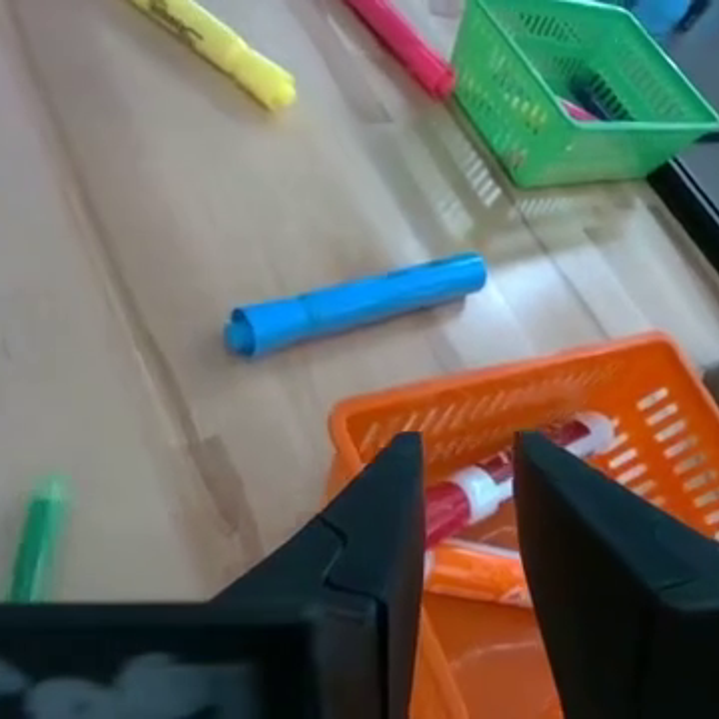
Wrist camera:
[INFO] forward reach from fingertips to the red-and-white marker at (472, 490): 8.1 centimeters
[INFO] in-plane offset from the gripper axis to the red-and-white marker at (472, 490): right: 0.6 centimeters / down: 5.7 centimeters
